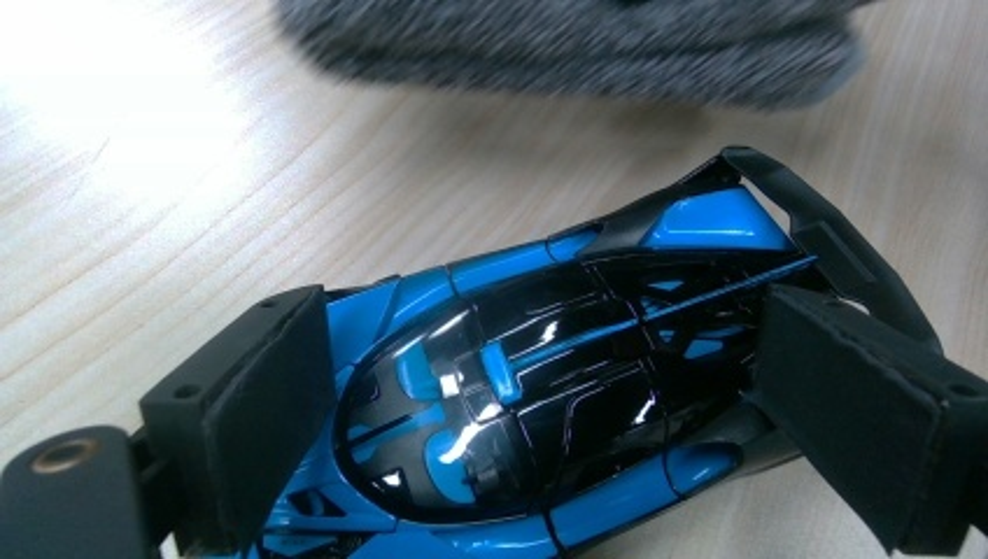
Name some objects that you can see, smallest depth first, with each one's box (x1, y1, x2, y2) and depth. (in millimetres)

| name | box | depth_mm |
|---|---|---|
| blue toy car | [259, 172, 832, 557] | 89 |
| gray fabric object | [277, 0, 867, 109] | 122 |

